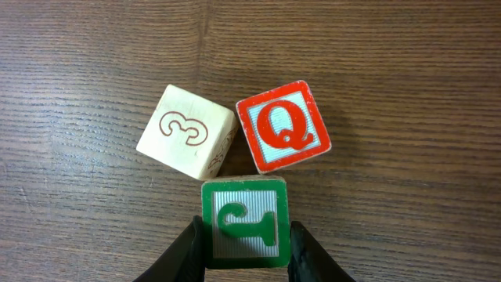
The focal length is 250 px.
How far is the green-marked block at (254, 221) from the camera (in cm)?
8.6
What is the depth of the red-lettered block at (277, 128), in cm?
9.6
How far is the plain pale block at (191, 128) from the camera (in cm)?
9.9
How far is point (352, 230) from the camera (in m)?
0.120
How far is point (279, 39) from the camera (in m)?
0.135
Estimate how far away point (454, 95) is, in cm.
12.6
